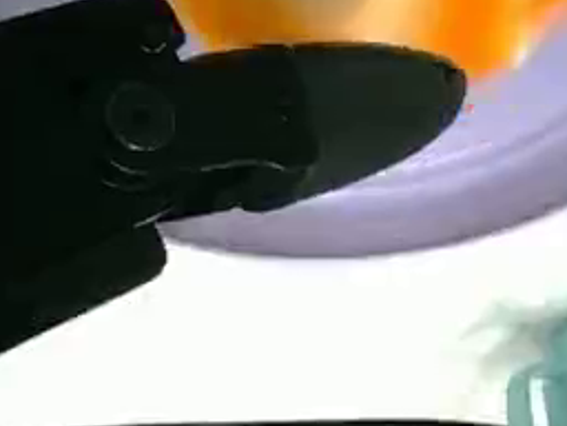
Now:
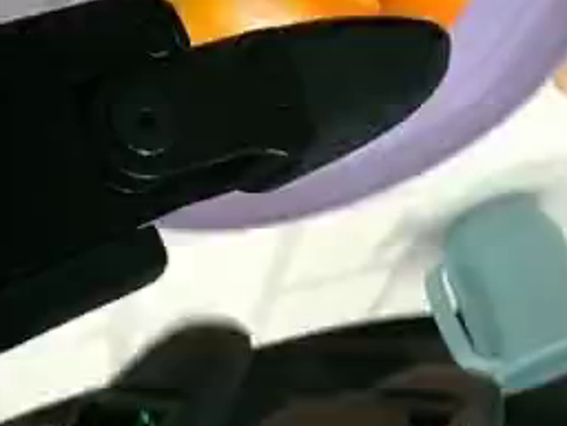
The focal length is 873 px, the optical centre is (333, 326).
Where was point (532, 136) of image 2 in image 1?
out of view
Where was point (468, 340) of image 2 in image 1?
out of view
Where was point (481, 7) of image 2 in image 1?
out of view
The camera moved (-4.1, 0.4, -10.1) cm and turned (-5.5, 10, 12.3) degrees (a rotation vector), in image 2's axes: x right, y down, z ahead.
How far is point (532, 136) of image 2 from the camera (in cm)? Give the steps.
Match in image 1: out of view, so can't triangulate
Estimated depth: about 43.8 cm
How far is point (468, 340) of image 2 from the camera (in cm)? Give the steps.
Match in image 1: out of view, so can't triangulate
Estimated depth: about 48.3 cm
